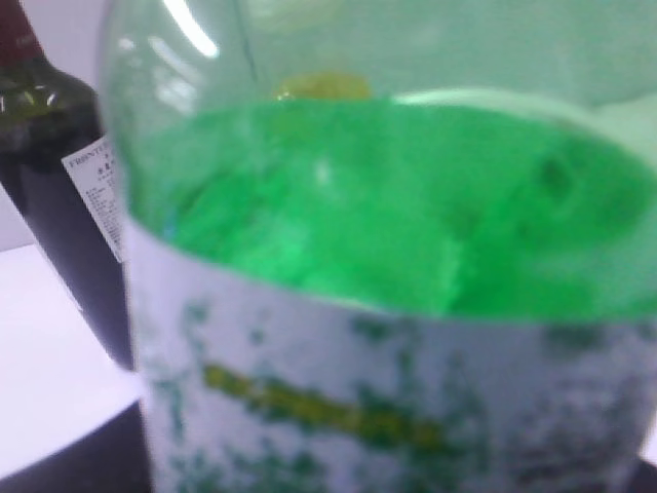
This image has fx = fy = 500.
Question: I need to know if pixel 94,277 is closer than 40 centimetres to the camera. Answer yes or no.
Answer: Yes.

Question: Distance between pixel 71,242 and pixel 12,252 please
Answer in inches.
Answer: The distance is about 7.2 inches.

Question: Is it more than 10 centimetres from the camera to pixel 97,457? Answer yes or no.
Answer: No.

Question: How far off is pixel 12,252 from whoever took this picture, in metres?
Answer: Depth: 0.385 metres.

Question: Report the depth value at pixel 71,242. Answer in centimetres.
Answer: It's about 24.4 centimetres away.

